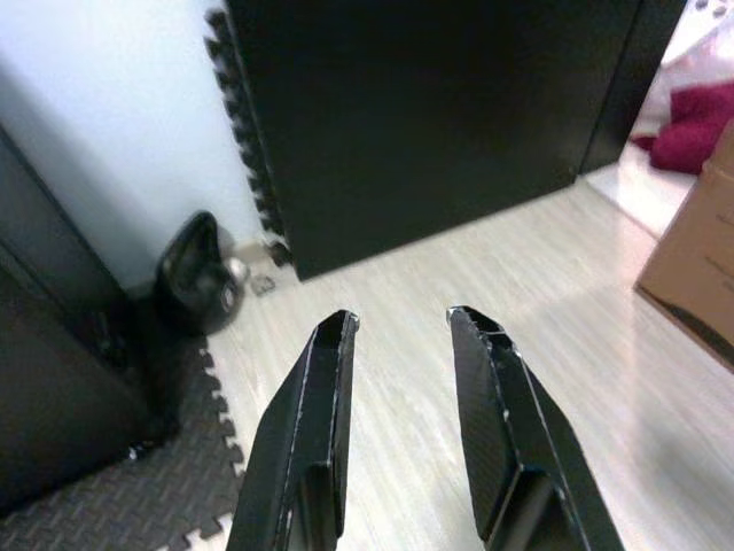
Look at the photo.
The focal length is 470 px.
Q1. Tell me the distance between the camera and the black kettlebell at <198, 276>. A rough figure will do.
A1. 95 cm

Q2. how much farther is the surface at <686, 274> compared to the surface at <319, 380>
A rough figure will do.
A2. 79 cm

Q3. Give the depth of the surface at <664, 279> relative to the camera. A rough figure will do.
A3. 92 cm

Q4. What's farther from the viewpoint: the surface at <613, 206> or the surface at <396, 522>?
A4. the surface at <613, 206>

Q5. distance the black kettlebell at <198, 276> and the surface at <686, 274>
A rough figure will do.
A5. 94 cm

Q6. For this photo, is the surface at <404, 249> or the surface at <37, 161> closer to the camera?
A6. the surface at <37, 161>

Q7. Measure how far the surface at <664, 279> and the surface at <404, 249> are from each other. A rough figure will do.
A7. 55 cm

